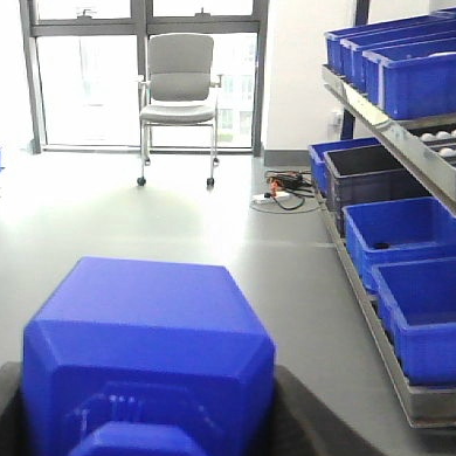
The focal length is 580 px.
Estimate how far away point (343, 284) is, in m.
2.354
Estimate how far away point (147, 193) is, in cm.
353.0
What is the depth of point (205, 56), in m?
3.748
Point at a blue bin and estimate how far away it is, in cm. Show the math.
Pixel: (145, 386)
Edge pixels: (23, 405), (266, 417)
Size in pixels = sqrt((266 - 23)^2 + (417 - 405)^2) = 243 px
Actual size: about 4.2 cm
Depth = focal length * actual size / size in pixels = 580 * 4.2 / 243 = 10.0 cm
